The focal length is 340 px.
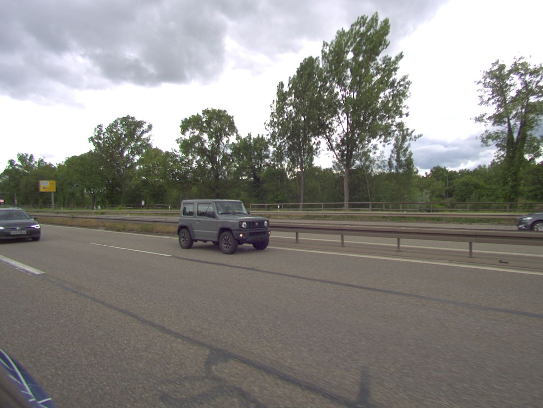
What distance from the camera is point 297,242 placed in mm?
12571

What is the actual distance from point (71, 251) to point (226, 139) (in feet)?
152

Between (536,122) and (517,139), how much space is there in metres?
3.05

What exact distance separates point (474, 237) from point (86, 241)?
45.0 feet

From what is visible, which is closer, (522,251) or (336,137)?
(522,251)

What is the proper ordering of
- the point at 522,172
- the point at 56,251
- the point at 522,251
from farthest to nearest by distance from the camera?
the point at 522,172
the point at 56,251
the point at 522,251

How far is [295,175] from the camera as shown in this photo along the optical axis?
155 feet

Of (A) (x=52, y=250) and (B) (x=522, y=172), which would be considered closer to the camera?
(A) (x=52, y=250)

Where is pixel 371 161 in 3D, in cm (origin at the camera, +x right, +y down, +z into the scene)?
(1035, -426, 3443)

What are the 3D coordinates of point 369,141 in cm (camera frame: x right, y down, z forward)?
(981, -612, 3354)

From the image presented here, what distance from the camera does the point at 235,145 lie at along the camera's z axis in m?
44.1

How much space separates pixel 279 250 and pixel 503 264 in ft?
19.3

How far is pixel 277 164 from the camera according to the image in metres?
42.7

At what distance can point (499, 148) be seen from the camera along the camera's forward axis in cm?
2982

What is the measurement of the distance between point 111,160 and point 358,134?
2088 inches

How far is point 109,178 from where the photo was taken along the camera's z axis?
227 ft

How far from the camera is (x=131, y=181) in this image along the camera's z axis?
69268mm

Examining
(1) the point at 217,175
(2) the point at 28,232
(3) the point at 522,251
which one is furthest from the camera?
(1) the point at 217,175

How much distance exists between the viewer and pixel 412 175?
3636 centimetres

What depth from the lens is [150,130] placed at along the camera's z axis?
240 feet

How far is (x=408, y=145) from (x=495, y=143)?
31.6 feet

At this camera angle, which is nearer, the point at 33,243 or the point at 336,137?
the point at 33,243

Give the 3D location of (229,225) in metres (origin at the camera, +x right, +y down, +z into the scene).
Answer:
(-1.47, 0.75, 12.04)
